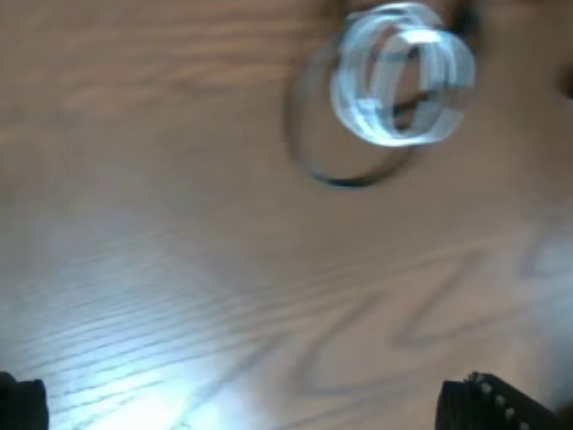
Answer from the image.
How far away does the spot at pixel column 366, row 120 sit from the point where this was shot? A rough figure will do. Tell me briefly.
Maybe 43 centimeters.
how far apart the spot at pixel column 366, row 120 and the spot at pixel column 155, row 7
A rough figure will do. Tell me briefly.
About 17 centimeters.
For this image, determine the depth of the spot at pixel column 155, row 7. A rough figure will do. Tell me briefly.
Approximately 35 centimeters.
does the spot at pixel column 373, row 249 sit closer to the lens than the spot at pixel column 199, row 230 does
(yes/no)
no
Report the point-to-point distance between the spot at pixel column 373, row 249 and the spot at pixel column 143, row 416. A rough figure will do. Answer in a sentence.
My estimate is 21 centimeters.
